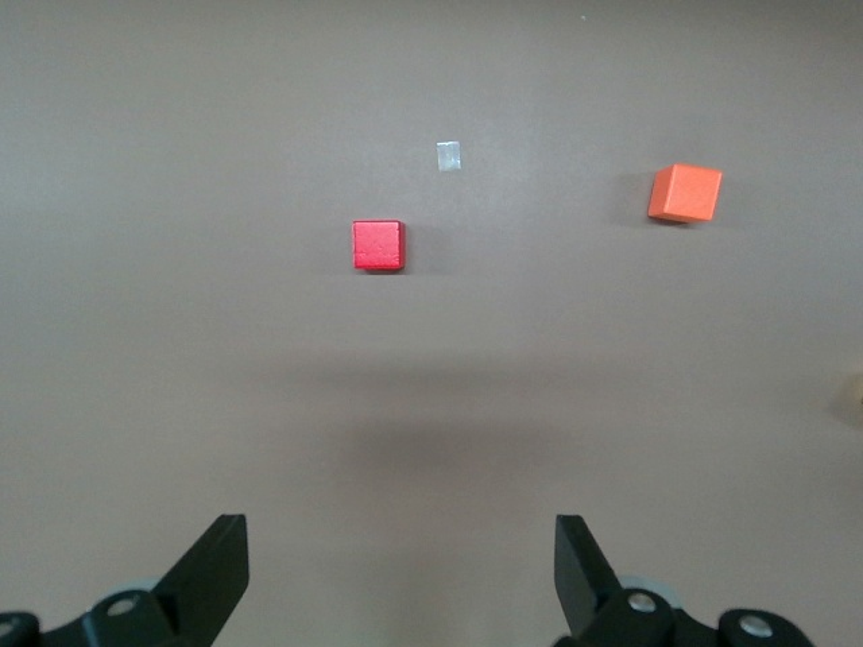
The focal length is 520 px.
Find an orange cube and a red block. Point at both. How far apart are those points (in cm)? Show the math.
Orange cube: at (684, 193), depth ~ 51.4 cm
Red block: at (379, 245), depth ~ 53.5 cm
Offset in the image plane ~ 30.8 cm
Depth offset = 53.5 - 51.4 = 2.1 cm
Total distance = sqrt(offset in the image plane**2 + depth offset**2) = sqrt(30.8**2 + 2.1**2) = 30.9 cm
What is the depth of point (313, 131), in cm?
56.6
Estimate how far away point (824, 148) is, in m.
0.55
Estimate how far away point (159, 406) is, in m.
0.62
